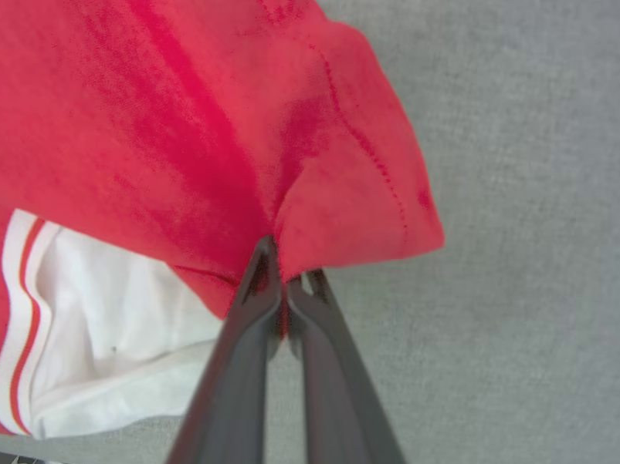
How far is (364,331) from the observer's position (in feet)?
0.529

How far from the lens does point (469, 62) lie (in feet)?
0.439

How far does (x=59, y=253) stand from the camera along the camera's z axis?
0.137 metres

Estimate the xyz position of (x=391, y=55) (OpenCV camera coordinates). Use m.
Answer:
(0.028, -0.061, 0.130)

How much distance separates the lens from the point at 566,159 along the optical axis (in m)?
0.148

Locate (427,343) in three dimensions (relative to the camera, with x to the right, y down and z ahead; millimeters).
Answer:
(50, 48, 167)

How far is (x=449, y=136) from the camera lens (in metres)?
0.140

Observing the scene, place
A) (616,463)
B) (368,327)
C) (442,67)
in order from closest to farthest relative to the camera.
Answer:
1. (442,67)
2. (368,327)
3. (616,463)

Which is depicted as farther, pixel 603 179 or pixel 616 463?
pixel 616 463

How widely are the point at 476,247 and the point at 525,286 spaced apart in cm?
3.0

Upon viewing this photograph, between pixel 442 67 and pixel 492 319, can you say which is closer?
pixel 442 67

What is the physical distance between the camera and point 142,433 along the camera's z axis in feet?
0.586

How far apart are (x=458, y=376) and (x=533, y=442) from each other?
60 mm

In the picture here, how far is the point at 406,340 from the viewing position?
0.165 metres

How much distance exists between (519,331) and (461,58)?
0.116 meters

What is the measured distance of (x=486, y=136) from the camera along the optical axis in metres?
0.142

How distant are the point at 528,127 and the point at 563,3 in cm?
4.4

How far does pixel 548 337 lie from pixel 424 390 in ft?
0.193

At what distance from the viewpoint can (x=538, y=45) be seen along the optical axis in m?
0.136

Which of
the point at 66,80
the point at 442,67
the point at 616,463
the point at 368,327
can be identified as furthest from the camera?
the point at 616,463

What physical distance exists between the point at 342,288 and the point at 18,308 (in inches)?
5.15

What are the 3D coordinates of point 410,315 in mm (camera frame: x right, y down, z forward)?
(41, 35, 162)
